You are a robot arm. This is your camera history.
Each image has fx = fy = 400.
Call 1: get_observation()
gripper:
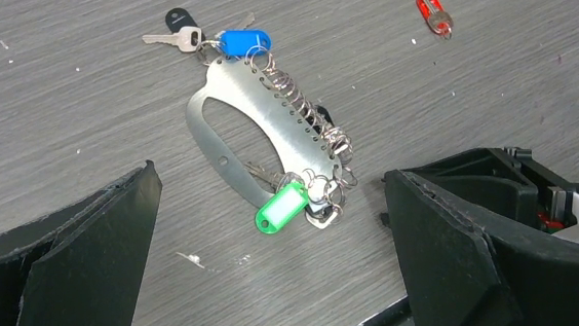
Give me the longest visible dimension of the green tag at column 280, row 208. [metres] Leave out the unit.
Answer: 0.05
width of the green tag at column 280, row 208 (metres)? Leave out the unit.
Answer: 0.02
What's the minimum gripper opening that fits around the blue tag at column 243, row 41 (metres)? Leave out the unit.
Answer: 0.02
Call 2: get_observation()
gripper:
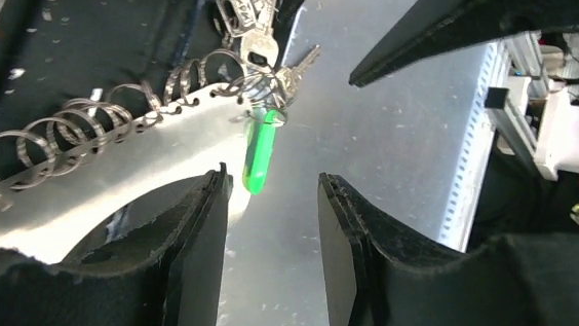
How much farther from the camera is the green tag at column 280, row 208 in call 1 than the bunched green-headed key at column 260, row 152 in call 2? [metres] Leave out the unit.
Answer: 0.09
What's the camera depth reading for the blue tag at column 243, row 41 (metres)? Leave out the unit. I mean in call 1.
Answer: 0.35
